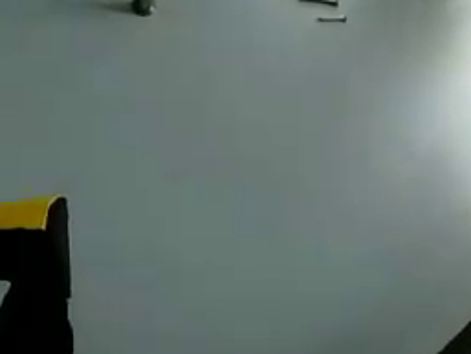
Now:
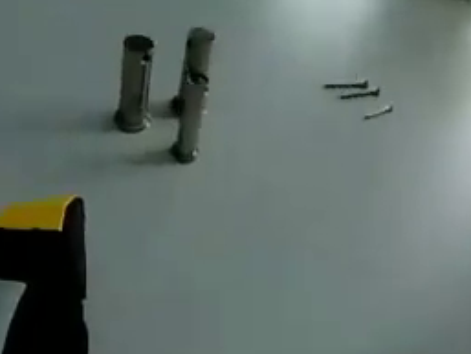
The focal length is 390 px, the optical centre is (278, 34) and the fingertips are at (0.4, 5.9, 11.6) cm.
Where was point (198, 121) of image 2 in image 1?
out of view
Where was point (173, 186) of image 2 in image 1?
[128, 32]
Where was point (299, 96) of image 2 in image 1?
out of view
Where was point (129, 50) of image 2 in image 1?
out of view
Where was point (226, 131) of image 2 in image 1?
out of view
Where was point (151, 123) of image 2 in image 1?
out of view
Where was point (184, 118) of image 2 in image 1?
out of view
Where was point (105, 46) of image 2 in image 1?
out of view
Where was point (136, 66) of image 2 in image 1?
out of view
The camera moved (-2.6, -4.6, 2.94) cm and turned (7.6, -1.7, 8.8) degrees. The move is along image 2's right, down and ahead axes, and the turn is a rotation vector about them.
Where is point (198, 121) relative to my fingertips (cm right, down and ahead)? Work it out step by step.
Same point in image 1: out of view, so can't triangulate
Estimated depth: about 23.0 cm
Right of the camera: about -4.9 cm
Down from the camera: about 5.3 cm
Offset = (right, down, depth) - fingertips = (-4.9, 5.3, 23.0) - (0.4, 5.9, 11.6) = (-5.3, -0.6, 11.4) cm
Would closing now pinch that exact spot? no
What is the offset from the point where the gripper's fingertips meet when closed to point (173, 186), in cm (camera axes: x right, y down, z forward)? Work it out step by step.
Same point in image 1: (128, 32)
Lens distortion: too large to triangulate
Estimated depth: about 22.1 cm
Right of the camera: about -6.5 cm
Down from the camera: about 9.3 cm
Offset = (right, down, depth) - fingertips = (-6.5, 9.3, 22.1) - (0.4, 5.9, 11.6) = (-6.9, 3.4, 10.5) cm
Would closing now pinch that exact spot? no
